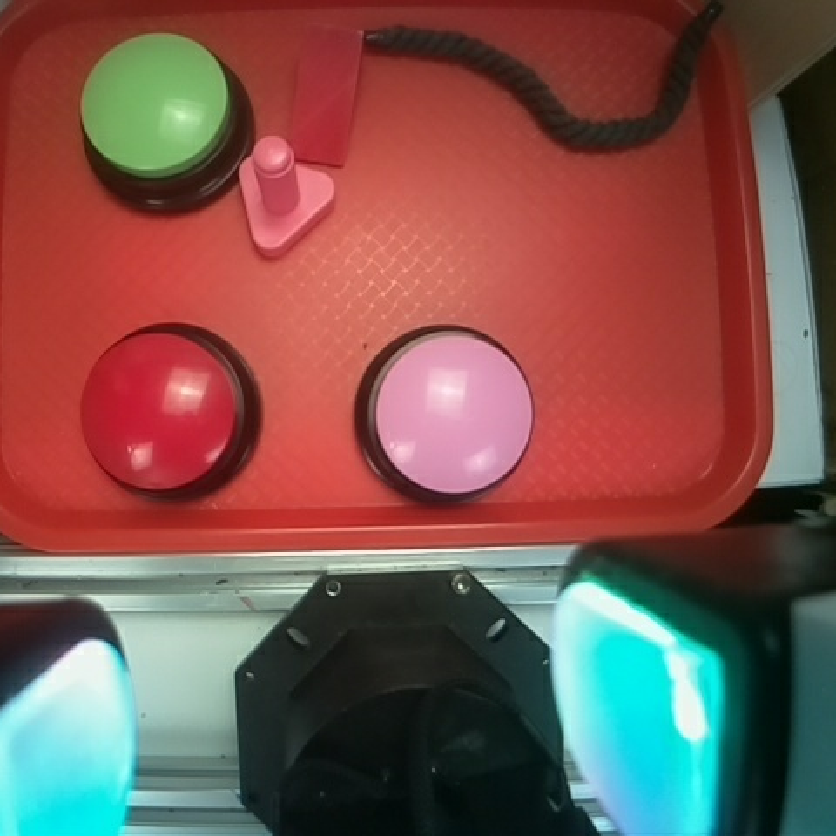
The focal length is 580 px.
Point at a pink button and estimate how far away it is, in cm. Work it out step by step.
Pixel: (451, 413)
Endpoints: (396, 356), (510, 471)
Apparent size = sqrt((510 - 396)**2 + (471 - 356)**2) = 162 px
Actual size ~ 7.3 cm
Depth = focal length * actual size / apparent size = 580 * 7.3 / 162 = 26.1 cm
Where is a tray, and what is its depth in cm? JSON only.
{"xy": [638, 349], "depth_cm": 29.4}
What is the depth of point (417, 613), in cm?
26.4
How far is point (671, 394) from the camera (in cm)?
29.4
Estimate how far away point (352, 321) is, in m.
0.292
